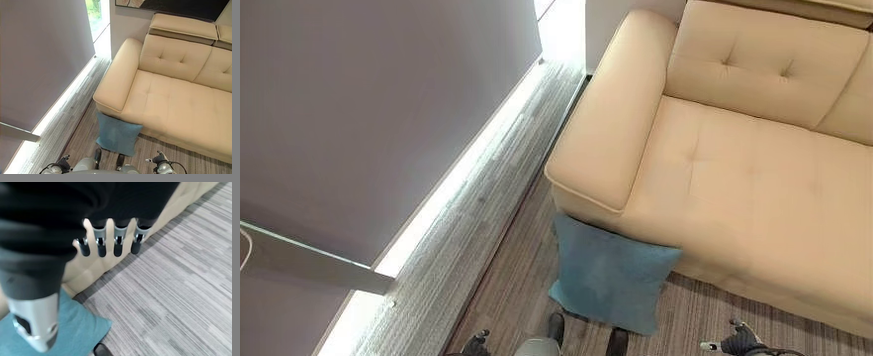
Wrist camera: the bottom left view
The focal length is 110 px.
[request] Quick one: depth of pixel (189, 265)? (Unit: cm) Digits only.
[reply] 60.5
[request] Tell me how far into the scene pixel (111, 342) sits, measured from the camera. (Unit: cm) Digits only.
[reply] 47.8
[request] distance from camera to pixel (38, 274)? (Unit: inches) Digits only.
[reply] 2.2
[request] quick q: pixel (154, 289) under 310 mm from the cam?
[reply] No.
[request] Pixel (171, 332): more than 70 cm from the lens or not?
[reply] No.
